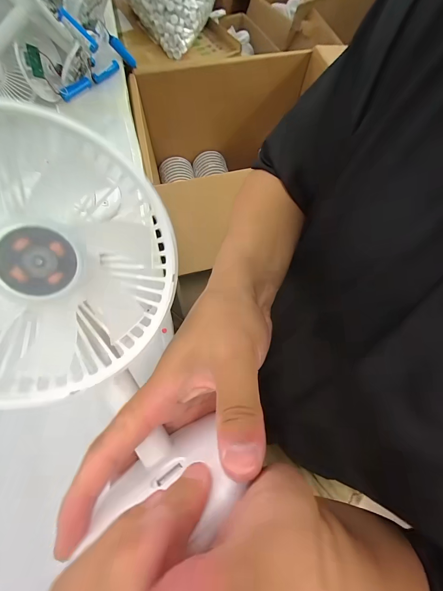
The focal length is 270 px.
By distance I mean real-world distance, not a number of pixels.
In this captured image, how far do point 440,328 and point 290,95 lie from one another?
0.87 m

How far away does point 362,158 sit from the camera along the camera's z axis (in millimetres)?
192

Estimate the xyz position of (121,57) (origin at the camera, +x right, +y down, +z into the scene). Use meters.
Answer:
(-0.229, -0.542, 0.625)

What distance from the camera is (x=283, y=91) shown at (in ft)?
2.52

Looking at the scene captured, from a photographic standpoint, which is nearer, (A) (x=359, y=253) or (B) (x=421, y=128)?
(B) (x=421, y=128)

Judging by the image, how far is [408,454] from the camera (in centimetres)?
16.8

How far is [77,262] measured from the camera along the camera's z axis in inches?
5.31

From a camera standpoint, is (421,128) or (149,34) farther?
(149,34)

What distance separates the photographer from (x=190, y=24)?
785 mm

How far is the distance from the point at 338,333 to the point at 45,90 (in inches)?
26.84

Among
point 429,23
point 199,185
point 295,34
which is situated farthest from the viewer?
point 295,34

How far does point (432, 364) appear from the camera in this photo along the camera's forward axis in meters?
0.16

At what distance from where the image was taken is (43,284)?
0.423 ft

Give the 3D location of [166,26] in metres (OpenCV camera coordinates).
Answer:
(-0.158, -0.774, 0.789)

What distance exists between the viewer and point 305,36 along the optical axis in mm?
1134

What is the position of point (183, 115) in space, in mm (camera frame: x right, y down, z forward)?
(-107, -502, 764)

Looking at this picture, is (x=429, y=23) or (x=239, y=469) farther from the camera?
(x=429, y=23)

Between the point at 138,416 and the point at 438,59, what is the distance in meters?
0.25

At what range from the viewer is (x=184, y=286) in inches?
20.05

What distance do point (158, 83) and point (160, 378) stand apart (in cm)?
78.3

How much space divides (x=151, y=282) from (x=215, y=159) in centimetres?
86.0

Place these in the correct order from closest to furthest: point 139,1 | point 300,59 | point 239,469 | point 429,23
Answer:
point 239,469 → point 429,23 → point 300,59 → point 139,1

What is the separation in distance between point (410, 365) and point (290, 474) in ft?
0.35
